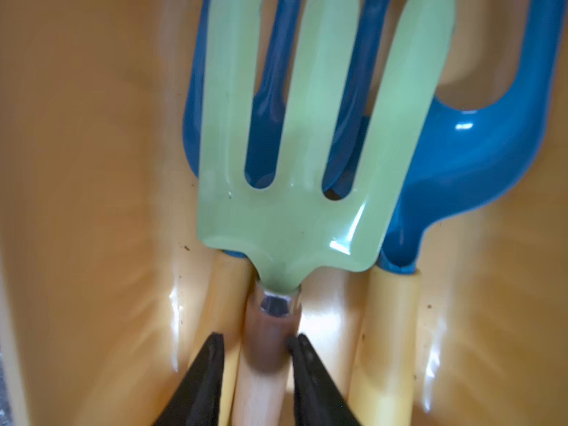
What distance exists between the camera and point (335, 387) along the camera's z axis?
0.069 metres

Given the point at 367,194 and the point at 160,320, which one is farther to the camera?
the point at 160,320

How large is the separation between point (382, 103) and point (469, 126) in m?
0.041

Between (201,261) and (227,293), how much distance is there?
2.2 centimetres

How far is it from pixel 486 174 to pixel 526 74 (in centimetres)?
3.3

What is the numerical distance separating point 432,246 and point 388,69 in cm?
7.0

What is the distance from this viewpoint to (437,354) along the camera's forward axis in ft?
0.390

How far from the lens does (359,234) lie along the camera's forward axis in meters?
0.091

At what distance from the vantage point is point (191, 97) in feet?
0.310

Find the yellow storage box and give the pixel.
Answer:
(88,184)

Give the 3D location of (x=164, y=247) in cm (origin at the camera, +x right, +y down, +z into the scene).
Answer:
(-5.8, 1.6, 10.9)

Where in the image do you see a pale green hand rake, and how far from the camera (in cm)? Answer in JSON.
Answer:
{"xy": [291, 228], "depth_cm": 9.2}

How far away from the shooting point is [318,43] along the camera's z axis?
0.079 m

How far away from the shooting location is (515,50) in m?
0.093

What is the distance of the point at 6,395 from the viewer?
13.6 centimetres

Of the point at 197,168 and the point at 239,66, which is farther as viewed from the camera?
the point at 197,168

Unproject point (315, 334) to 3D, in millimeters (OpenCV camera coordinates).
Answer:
(14, 55, 118)

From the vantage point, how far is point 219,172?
90 millimetres
